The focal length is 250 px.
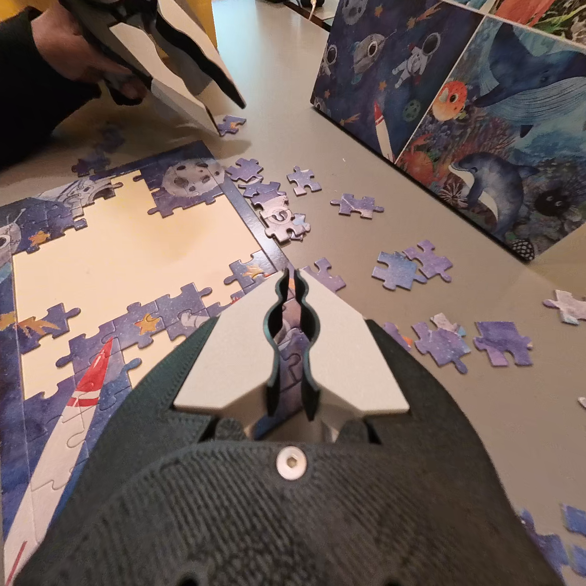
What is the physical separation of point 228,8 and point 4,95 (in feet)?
1.55

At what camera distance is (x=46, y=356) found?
172 mm

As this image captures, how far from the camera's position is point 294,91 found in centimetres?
33.8

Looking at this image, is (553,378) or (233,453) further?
(553,378)

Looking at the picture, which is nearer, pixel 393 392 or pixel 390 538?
pixel 390 538

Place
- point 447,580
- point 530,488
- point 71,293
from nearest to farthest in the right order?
point 447,580 < point 530,488 < point 71,293

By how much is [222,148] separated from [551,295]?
340 mm

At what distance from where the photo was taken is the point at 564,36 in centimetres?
15.7

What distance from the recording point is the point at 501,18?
0.17 metres

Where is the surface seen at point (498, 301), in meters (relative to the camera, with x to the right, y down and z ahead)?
(0.158, 0.007, 0.189)

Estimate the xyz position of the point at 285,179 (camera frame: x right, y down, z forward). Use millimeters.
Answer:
(-8, -119, 257)

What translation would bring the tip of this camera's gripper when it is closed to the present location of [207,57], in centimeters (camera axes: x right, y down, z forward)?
(-8.3, -21.4, 8.6)

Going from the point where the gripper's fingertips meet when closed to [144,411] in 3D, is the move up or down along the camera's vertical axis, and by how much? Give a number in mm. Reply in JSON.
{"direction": "down", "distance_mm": 45}

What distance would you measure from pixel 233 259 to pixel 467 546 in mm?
200

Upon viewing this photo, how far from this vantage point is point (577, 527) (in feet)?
0.42

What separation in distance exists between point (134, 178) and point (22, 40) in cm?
13.5

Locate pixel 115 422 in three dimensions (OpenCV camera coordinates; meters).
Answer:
(-0.044, 0.032, 0.060)

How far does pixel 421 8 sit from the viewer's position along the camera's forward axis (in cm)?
20.6

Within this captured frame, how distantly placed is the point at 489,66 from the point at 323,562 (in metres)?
0.30

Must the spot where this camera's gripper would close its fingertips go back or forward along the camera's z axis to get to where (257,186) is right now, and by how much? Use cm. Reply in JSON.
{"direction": "forward", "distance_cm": 9.9}

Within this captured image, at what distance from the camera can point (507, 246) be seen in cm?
21.3

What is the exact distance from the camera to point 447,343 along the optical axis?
173mm

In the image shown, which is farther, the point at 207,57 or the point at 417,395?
the point at 207,57

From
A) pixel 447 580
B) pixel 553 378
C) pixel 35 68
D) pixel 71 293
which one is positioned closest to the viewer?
pixel 447 580

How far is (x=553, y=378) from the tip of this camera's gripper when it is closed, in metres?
0.19

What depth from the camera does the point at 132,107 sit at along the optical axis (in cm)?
32.0

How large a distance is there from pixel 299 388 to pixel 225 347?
0.311 feet
